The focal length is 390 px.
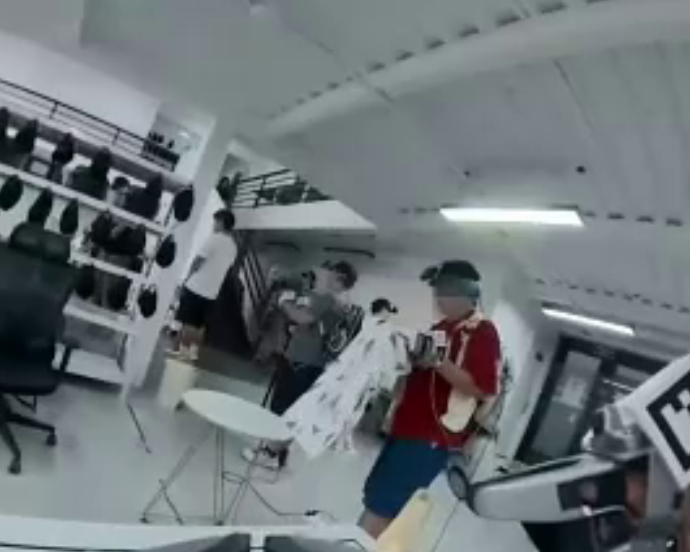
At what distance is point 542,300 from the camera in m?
5.534

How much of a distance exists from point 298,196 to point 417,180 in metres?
2.381

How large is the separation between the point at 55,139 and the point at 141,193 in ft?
2.507

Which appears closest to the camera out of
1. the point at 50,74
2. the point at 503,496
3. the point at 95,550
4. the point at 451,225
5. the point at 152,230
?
the point at 503,496

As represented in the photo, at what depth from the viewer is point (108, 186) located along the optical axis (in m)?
2.644

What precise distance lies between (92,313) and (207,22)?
7.647 ft

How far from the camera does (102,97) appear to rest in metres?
7.337

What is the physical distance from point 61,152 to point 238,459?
100.65 inches

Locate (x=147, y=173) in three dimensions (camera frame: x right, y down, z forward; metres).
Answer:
(-1.500, -0.858, 2.823)

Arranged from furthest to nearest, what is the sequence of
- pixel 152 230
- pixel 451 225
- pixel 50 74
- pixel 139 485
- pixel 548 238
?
1. pixel 50 74
2. pixel 451 225
3. pixel 548 238
4. pixel 152 230
5. pixel 139 485

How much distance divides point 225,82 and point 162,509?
3400 millimetres

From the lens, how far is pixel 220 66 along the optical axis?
10.171 ft

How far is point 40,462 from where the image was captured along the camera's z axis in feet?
4.527

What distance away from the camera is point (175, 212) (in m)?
2.880

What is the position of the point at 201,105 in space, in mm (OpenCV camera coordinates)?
(-1258, -1632, 3438)

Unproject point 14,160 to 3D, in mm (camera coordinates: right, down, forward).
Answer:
(-2208, -920, 2126)

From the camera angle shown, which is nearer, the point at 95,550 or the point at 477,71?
the point at 95,550

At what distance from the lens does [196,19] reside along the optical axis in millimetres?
2529

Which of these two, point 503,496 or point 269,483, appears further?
point 269,483

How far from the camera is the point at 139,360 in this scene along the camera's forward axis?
9.758ft

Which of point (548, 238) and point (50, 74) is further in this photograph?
point (50, 74)

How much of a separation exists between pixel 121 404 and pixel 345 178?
131.60 inches

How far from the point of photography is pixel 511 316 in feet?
17.291
